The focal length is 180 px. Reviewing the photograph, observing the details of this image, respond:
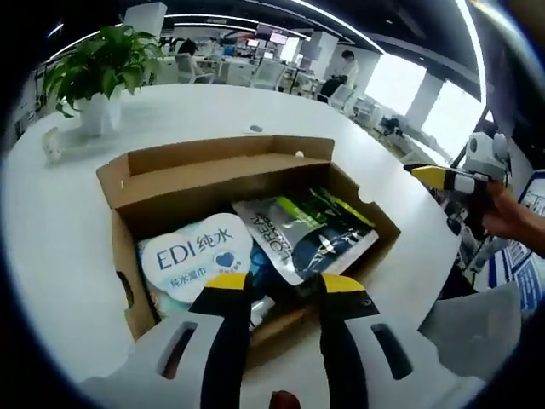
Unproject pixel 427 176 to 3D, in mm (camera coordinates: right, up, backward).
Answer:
(192, 27, -176)

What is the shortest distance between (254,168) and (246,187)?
0.122 feet

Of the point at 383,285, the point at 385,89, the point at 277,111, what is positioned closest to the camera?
the point at 383,285

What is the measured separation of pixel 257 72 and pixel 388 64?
4.605 metres

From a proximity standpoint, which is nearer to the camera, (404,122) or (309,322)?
(309,322)

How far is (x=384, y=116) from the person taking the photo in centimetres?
401.8

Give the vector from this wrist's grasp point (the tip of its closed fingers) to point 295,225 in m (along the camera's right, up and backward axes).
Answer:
(0.019, 0.021, -0.070)

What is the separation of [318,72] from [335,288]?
6137 mm

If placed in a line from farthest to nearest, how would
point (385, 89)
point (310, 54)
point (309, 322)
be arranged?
point (385, 89) > point (310, 54) > point (309, 322)

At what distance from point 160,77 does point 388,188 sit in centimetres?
315.1

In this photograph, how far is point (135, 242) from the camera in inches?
5.25

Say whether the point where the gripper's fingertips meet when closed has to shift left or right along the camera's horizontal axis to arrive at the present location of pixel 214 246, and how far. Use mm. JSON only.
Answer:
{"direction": "left", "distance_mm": 56}

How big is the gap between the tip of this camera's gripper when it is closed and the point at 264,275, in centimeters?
4.2

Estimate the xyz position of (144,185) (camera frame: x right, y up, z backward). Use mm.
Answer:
(-161, 15, -169)

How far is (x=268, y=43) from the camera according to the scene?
2499 millimetres

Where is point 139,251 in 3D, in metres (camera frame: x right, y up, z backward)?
(-0.134, -0.051, -0.127)

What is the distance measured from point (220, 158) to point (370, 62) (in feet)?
20.889

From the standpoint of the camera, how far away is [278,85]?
2.359m

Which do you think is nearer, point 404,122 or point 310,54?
point 310,54

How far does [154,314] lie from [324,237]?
0.607 ft

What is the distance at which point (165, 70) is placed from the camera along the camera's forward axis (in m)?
1.807

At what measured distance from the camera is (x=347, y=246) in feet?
0.610

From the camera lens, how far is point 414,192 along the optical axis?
1.745 ft

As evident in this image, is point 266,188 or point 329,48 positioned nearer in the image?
point 266,188

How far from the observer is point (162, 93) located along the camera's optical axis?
1.844 ft

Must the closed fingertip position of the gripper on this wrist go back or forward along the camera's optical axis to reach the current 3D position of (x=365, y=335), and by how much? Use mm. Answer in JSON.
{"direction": "back", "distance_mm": 80}

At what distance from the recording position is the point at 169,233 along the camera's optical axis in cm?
16.0
